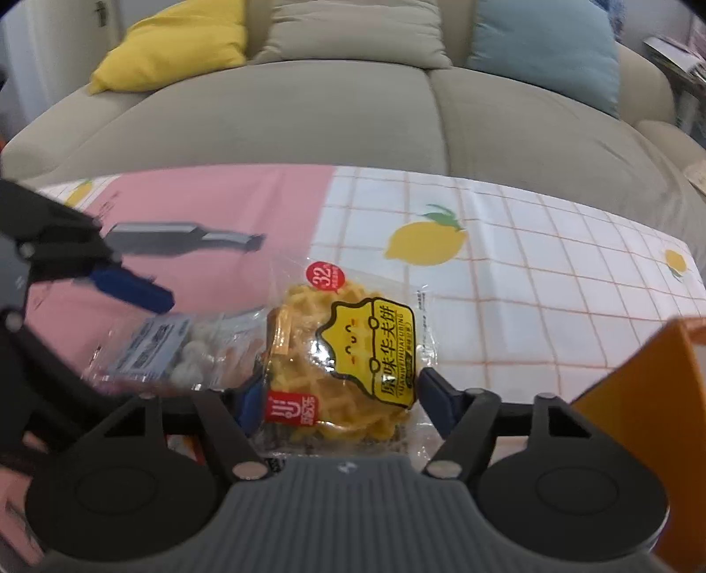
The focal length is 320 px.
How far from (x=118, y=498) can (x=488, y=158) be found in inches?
16.98

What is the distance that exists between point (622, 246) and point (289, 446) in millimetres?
356

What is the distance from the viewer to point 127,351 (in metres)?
0.153

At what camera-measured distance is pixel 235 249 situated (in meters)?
0.240

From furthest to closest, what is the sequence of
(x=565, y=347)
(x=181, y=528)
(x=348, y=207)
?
(x=348, y=207), (x=565, y=347), (x=181, y=528)

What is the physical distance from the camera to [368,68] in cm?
54.4

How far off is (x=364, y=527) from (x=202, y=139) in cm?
45.7

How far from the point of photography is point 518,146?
369 mm

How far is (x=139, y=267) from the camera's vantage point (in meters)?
0.230

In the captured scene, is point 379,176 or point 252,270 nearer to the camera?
point 252,270

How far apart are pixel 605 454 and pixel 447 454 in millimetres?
38

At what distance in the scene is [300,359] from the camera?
4.87 inches

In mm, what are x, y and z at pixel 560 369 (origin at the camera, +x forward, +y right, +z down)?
(175, 134, 46)

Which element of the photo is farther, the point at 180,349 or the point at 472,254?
the point at 472,254

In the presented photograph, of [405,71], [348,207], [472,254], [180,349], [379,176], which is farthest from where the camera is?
[405,71]

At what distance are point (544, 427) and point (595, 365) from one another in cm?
16.2

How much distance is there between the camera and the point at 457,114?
43.3 cm

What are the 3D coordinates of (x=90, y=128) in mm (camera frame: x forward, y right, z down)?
(504, -585, -382)

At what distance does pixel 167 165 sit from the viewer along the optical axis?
346mm

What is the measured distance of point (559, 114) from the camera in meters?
0.460

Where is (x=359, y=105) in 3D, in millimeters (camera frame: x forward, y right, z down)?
(421, 16, -276)

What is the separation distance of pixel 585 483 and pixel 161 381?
0.558 feet

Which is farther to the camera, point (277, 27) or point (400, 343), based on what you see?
point (277, 27)
